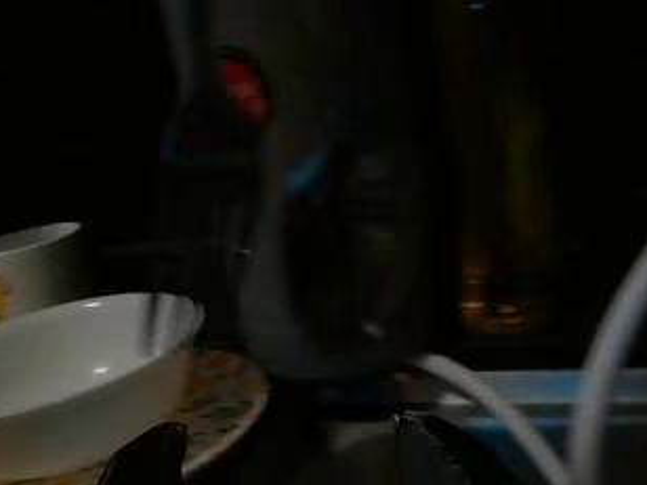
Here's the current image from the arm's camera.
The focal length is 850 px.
Prompt: What is the distance between pixel (326,332) and pixel (324,122), measured point to point, in m?
Response: Around 0.112 meters.

Prompt: What is the distance between pixel (267,477) and pixel (246,471), measured point to point, in m?
Response: Around 0.011 meters.

Prompt: What is the distance between pixel (450,108) and pixel (461,263), measured point to point, in m?
Response: Around 0.088 meters.

Prompt: Looking at this photo, would you say pixel (267,477) is nearer to the camera than pixel (461,263)?
Response: Yes

Prompt: Find the depth of pixel (324,122). (Unit: m)
Response: Around 0.424 meters.

Prompt: what is distance of pixel (246,471) to the camera
(Unit: m)
Response: Maybe 0.406 meters.

Prompt: Estimate the camera's range to pixel (278,255). (Unit: m)
Response: I'd estimate 0.445 meters.

